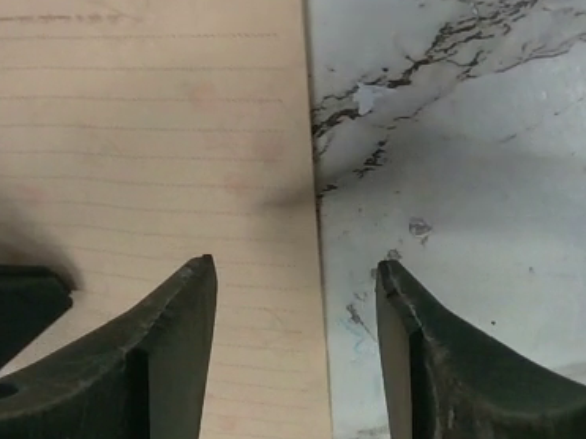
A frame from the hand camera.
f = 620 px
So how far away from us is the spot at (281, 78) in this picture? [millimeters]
~152 mm.
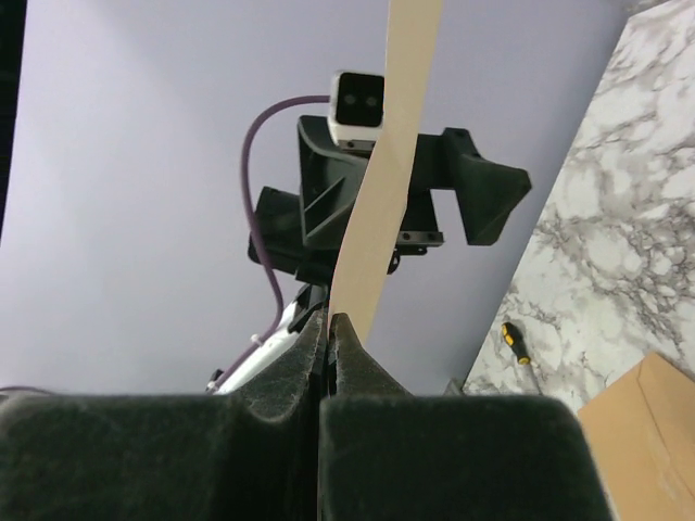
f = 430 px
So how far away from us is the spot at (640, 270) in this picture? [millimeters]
~508 mm.
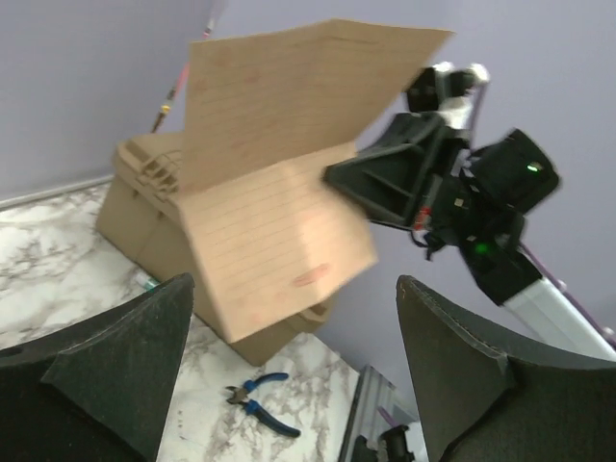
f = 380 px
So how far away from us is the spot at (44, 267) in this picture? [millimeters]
~587 mm.
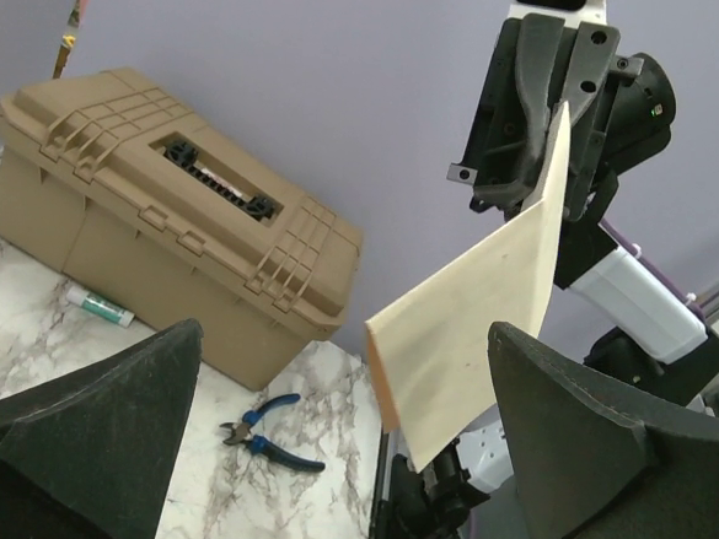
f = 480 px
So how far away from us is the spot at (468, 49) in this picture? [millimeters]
~654 mm.
